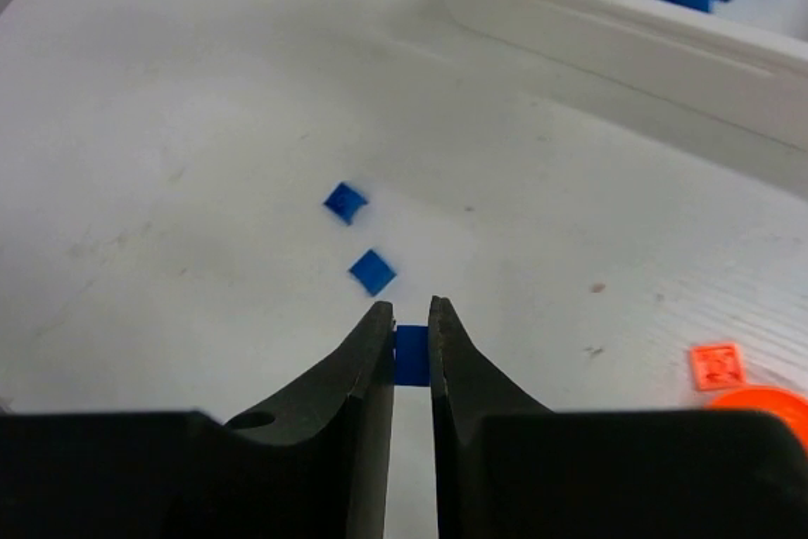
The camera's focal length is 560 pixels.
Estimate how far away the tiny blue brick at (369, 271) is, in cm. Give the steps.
Actual size ~ 1.8 cm
Edges: (358, 260), (384, 286)
Size in pixels = sqrt((384 - 358)**2 + (286 - 260)**2) = 37 px
Depth = focal length * actual size / size in pixels = 560 * 1.8 / 37 = 27.2 cm
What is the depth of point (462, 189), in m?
0.273
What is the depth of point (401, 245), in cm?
27.2
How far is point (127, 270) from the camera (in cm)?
31.9
